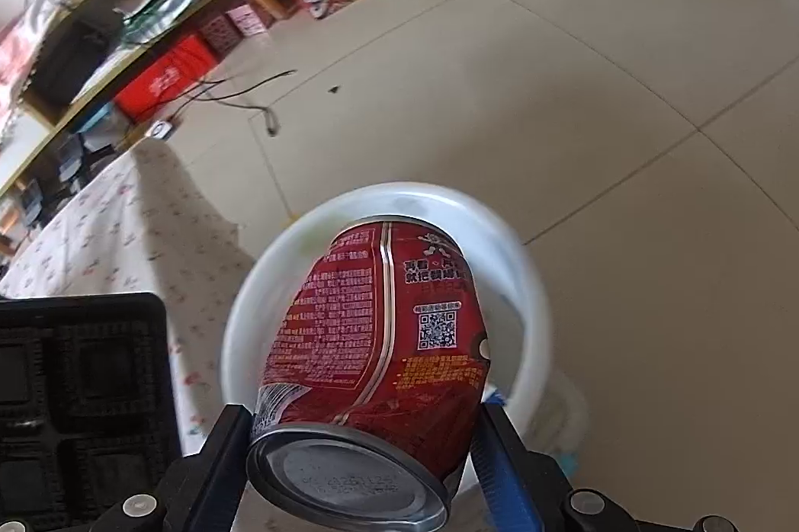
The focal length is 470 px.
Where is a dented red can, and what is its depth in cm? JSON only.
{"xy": [375, 371], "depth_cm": 11.1}
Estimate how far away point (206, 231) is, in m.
0.463
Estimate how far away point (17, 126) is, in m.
0.912
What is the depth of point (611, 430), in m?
0.439
